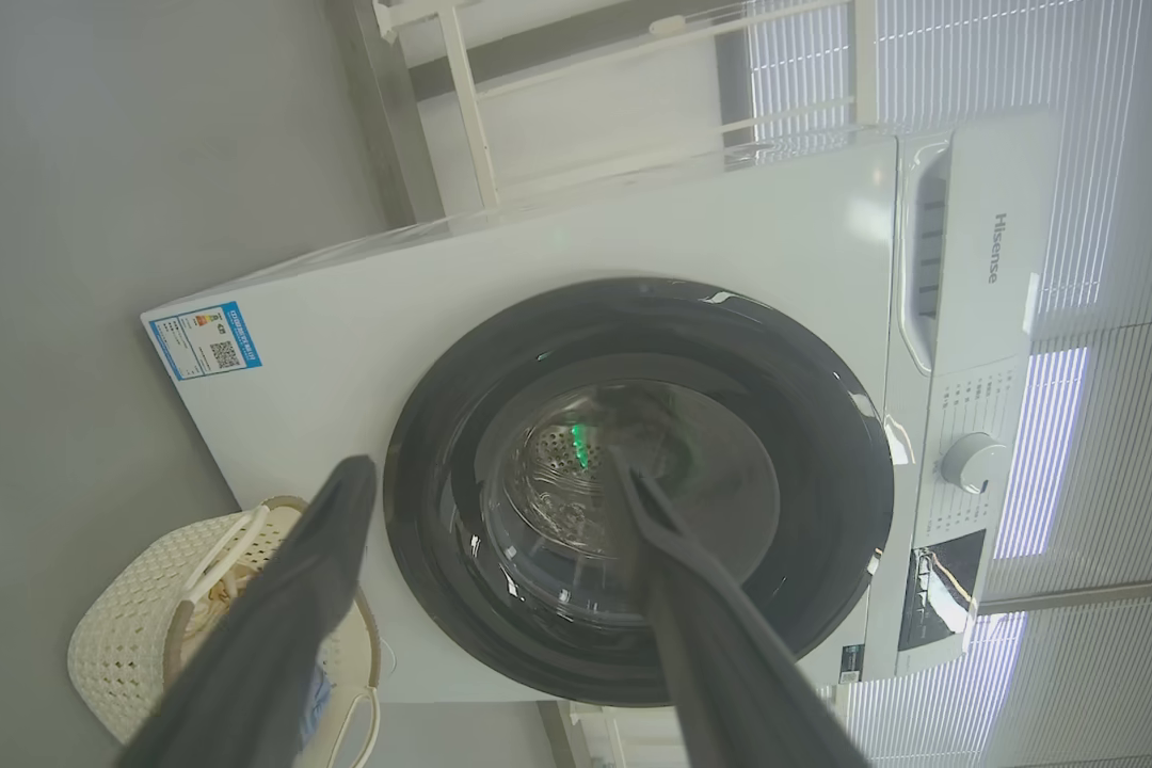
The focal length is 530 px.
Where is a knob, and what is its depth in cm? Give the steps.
Position in the image: (972, 462)
Edges: (962, 488), (990, 435)
Apparent size = sqrt((990 - 962)**2 + (488 - 435)**2) = 60 px
Physical size ~ 5.4 cm
Depth = focal length * physical size / apparent size = 530 * 5.4 / 60 = 47.7 cm
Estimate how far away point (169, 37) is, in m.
0.649
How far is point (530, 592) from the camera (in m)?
0.609
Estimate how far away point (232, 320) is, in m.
0.512
